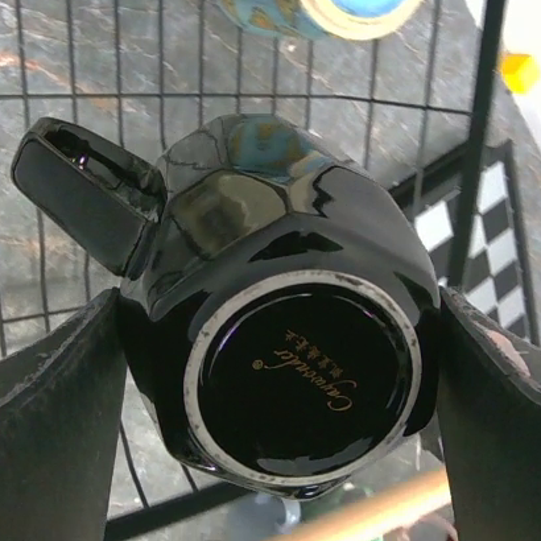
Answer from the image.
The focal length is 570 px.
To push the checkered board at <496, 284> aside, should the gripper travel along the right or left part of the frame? right
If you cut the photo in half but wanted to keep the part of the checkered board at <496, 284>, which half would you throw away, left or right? left
